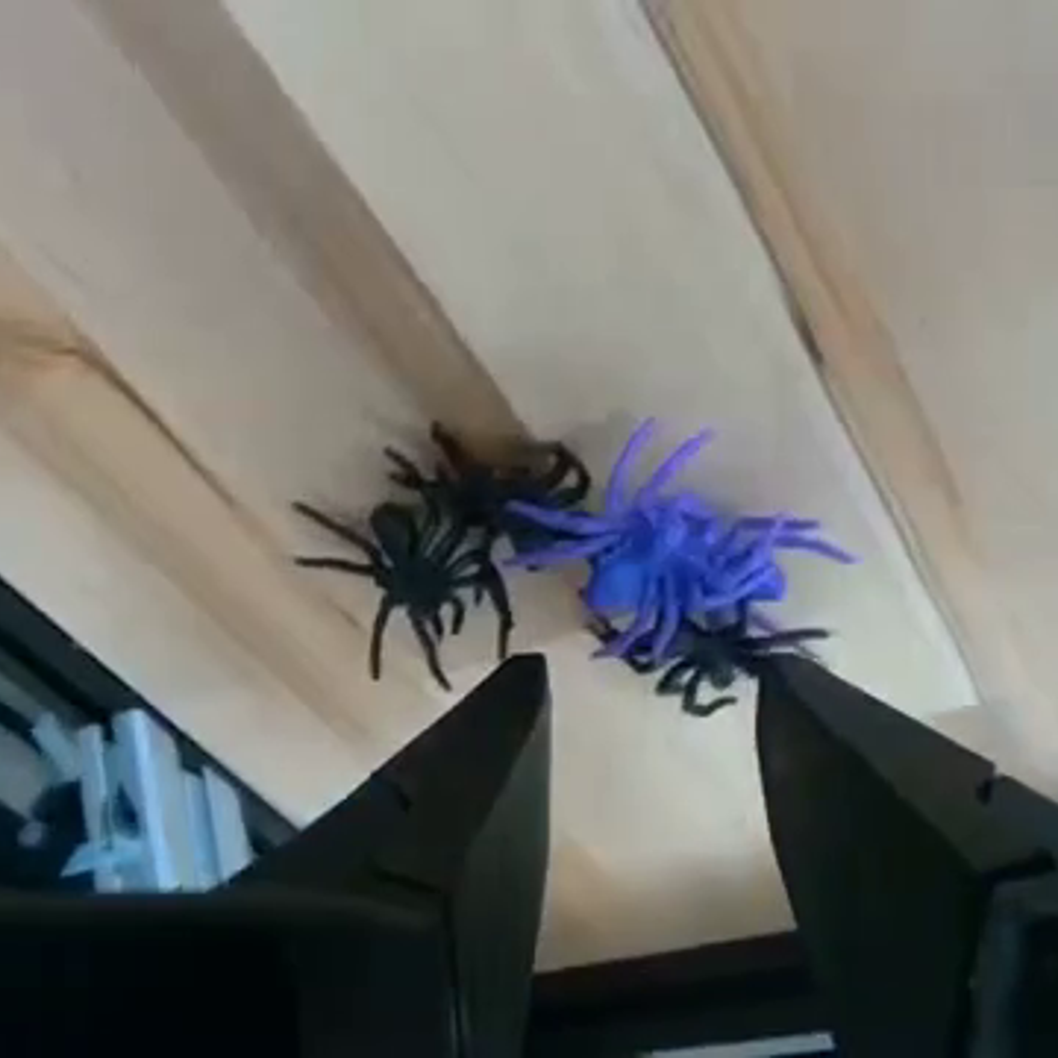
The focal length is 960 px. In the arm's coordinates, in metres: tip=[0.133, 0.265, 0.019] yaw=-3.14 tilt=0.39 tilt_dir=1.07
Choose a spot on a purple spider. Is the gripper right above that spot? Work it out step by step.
Purple spider: at (680, 559)
Spot straight below the gripper: (688, 574)
Error right in the picture ~ -0.002 m
Error up in the picture ~ 0.002 m
Picture right, in the arm's axes = (cos(yaw), sin(yaw)) = (cos(-3.14), sin(-3.14)) = (-1.000, -0.002)
Picture up, in the arm's axes = (-sin(yaw), cos(yaw)) = (0.002, -1.000)
Move = error right * picture right + error up * picture up = -0.002 * (-1.000, -0.002) + 0.002 * (0.002, -1.000) = (0.002, -0.002) m
New position = tip + move = (0.133, 0.265) + (0.002, -0.002) = (0.135, 0.263) m
Distance to move = sqrt(0.002**2 + (-0.002)**2) = 0.003 m
Lined up (within 0.02 m)? 0.003 < 0.02, so yes
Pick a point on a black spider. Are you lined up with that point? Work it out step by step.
Black spider: at (418, 568)
Spot straight below the gripper: (688, 574)
Error right in the picture ~ -0.039 m
Error up in the picture ~ -0.008 m
Picture right, in the arm's axes = (cos(yaw), sin(yaw)) = (cos(-3.14), sin(-3.14)) = (-1.000, -0.002)
Picture up, in the arm's axes = (-sin(yaw), cos(yaw)) = (0.002, -1.000)
Move = error right * picture right + error up * picture up = -0.039 * (-1.000, -0.002) + (-0.008) * (0.002, -1.000) = (0.039, 0.008) m
New position = tip + move = (0.133, 0.265) + (0.039, 0.008) = (0.172, 0.273) m
Distance to move = sqrt(0.039**2 + 0.008**2) = 0.040 m
Lined up (within 0.02 m)? 0.040 >= 0.02, so no
